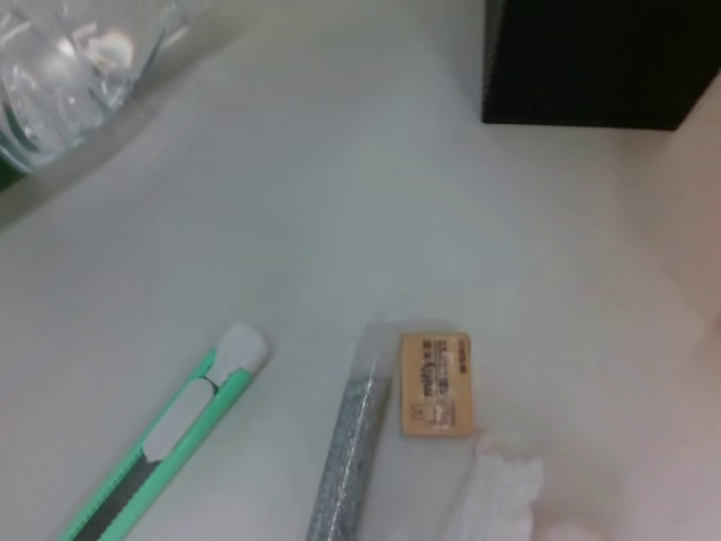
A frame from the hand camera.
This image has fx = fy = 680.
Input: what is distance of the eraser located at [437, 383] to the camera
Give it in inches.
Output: Depth: 8.3 inches.
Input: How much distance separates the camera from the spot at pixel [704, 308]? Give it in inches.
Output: Somewhere near 9.0 inches.
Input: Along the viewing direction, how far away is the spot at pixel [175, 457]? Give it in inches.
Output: 8.4 inches, roughly.
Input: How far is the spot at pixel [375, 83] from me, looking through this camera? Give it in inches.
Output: Looks like 10.2 inches.
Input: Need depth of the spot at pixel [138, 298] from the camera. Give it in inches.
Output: That's 9.3 inches.
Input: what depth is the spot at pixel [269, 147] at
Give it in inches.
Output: Close to 10.0 inches.
